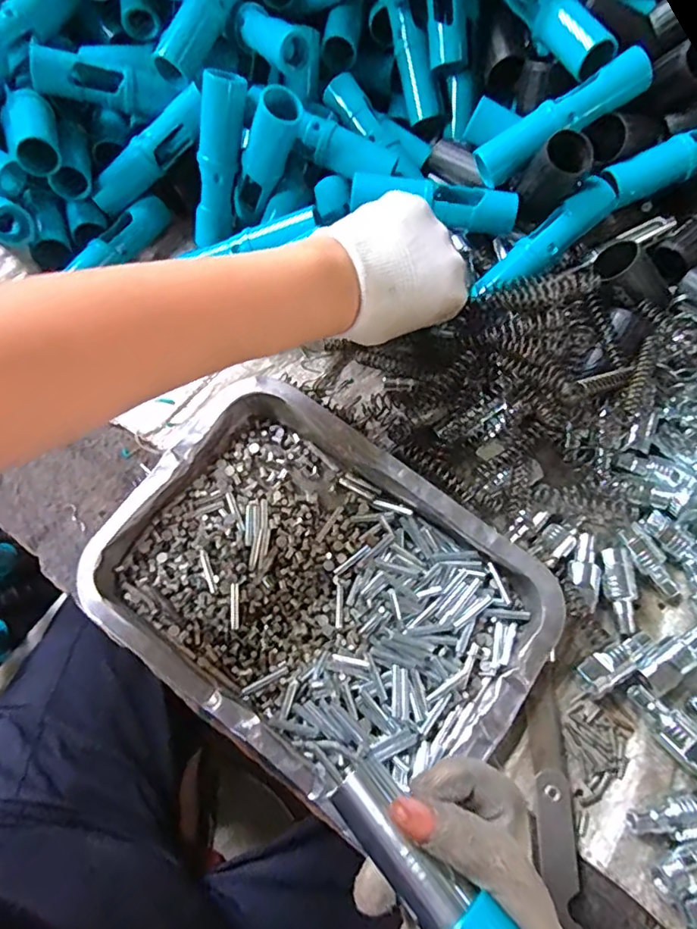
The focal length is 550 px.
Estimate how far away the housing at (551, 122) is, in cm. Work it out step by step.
Edge pixels: (479, 173), (650, 61)
Actual size ≈ 14.1 cm
Size in pixels = √((650 − 479)² + (173 − 61)²) = 204 px
Distance = focal length × actual size ÷ size in pixels = 550 × 14.1 ÷ 204 = 38.0 cm
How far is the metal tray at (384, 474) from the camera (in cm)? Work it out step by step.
Edge pixels: (155, 463), (499, 746)
Actual size ≈ 26.8 cm
Size in pixels = √((499 − 155)² + (746 − 463)²) = 445 px
Distance = focal length × actual size ÷ size in pixels = 550 × 26.8 ÷ 445 = 33.1 cm
